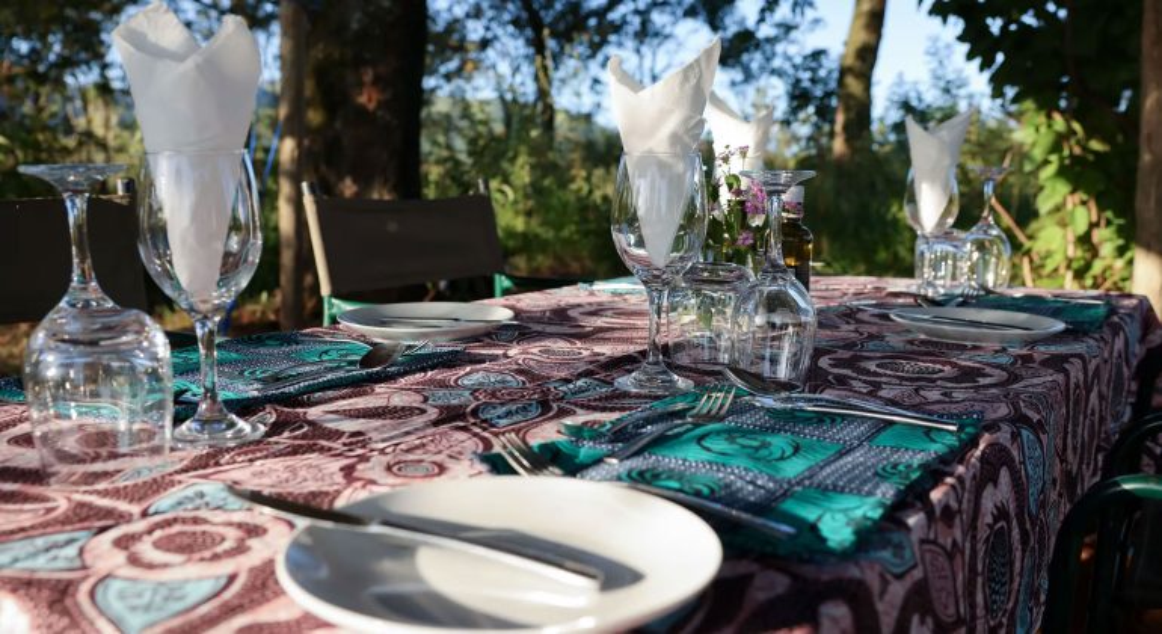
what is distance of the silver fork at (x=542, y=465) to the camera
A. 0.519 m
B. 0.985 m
B. 0.985 m
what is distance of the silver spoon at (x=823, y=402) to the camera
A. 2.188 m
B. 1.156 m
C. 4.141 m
B. 1.156 m
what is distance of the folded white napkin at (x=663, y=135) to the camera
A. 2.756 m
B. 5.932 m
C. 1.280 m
C. 1.280 m
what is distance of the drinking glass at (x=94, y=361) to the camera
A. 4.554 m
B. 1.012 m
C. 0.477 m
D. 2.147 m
B. 1.012 m
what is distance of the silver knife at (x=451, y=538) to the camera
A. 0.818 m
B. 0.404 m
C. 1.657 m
A. 0.818 m
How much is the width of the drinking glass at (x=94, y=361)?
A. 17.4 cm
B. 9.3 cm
B. 9.3 cm
